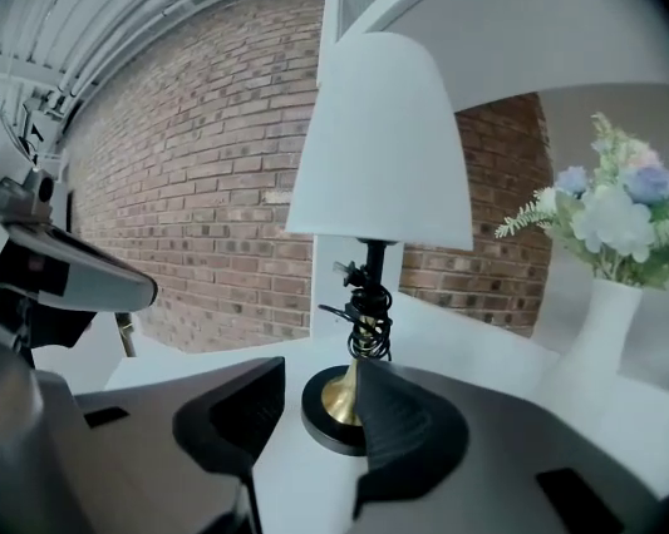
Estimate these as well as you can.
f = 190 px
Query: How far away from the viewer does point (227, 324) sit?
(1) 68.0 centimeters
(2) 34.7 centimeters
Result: 1
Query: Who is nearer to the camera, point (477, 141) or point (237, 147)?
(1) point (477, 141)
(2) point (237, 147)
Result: 1
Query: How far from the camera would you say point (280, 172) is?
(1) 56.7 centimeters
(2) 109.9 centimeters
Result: 1
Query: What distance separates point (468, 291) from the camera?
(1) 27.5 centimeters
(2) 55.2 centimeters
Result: 2
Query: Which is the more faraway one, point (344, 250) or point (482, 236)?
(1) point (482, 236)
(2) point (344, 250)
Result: 1
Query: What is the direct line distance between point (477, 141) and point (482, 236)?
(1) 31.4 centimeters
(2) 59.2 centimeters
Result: 1
